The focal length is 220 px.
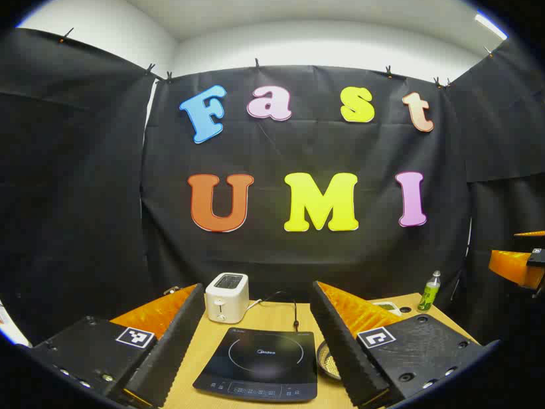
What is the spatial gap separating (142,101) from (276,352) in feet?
4.358

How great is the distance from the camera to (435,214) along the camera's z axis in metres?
0.822

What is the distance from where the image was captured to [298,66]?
939 mm

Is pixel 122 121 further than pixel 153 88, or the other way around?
pixel 153 88

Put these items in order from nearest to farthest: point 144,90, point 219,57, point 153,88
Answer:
1. point 144,90
2. point 153,88
3. point 219,57

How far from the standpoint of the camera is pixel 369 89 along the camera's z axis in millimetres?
919

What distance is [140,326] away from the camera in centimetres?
7.5

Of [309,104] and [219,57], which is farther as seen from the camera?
[219,57]

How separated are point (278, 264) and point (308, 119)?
780 millimetres

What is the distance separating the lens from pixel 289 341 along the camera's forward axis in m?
0.481

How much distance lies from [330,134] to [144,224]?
3.396 ft

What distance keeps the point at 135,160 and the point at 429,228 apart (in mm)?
1484

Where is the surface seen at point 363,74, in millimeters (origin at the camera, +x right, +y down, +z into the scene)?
(538, -842, 921)

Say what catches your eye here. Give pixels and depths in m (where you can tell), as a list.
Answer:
- white toaster (226, 297): 0.611 m
- green bottle (429, 291): 0.551 m
- induction cooktop (259, 364)
- pot (329, 360)
- wooden table (265, 318): 0.679 m

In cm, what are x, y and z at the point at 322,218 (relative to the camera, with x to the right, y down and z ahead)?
(21.9, 7.2, 91.1)

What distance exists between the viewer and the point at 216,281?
706 millimetres

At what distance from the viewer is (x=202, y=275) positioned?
908mm

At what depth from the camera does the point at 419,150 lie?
853 mm
